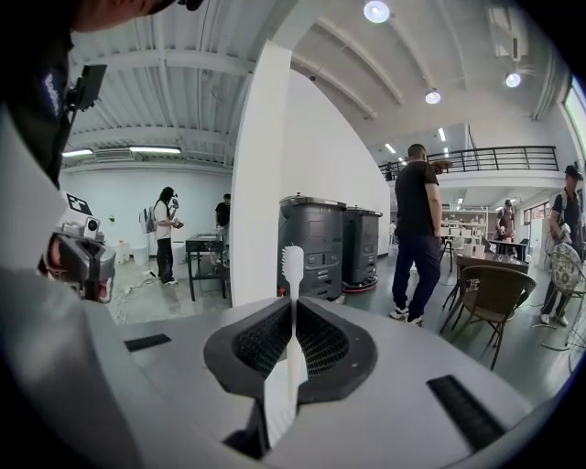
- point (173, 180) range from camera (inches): 119.7
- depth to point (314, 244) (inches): 42.1
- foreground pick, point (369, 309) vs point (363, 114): point (369, 309)
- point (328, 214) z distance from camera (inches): 43.8
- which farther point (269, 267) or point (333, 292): point (333, 292)
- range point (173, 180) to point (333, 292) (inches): 183.5
